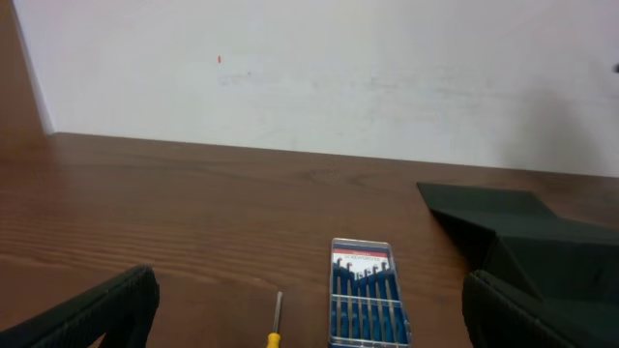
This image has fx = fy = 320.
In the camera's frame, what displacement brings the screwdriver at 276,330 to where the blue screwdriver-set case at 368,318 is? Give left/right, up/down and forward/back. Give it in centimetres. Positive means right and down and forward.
(+8.3, -1.0, +0.1)
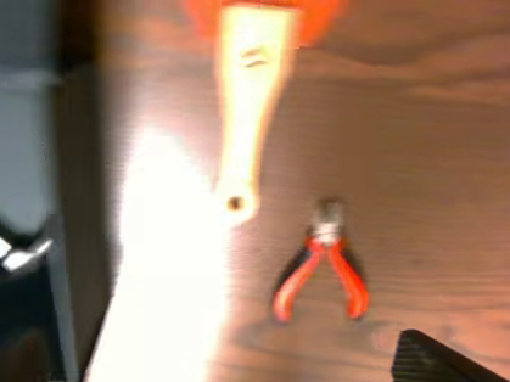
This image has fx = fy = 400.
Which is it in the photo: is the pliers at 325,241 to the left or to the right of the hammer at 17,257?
right
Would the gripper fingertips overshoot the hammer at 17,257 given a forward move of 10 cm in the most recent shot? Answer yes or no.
No.
